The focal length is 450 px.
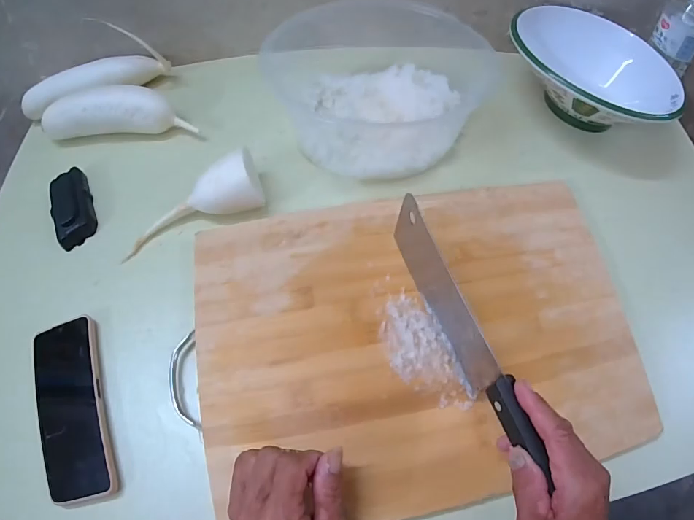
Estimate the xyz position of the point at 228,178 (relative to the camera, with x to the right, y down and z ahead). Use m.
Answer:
(-0.111, -0.076, 0.403)

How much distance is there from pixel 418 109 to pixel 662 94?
31.9 centimetres

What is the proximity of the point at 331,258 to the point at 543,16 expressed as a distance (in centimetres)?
45.2

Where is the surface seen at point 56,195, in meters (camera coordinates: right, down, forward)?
(-0.342, -0.082, 0.443)

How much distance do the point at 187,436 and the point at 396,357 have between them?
0.604 ft

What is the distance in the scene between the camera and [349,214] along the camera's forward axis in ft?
1.34

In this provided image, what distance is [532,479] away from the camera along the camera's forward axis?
0.23 meters

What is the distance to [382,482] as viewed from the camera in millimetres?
299

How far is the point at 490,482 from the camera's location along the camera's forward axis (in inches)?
11.58

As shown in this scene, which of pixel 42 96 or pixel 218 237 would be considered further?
pixel 42 96

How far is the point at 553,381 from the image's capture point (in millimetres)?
327

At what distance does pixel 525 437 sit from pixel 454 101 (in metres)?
0.36

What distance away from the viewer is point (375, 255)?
388 mm

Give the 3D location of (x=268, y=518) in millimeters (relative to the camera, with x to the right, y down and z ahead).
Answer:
(-50, 149, 229)

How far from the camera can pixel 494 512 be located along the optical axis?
0.29 metres

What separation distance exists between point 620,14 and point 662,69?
4.99 inches

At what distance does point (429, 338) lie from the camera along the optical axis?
344 mm

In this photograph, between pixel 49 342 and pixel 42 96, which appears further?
pixel 42 96

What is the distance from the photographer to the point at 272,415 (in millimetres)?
326

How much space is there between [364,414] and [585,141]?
429 millimetres
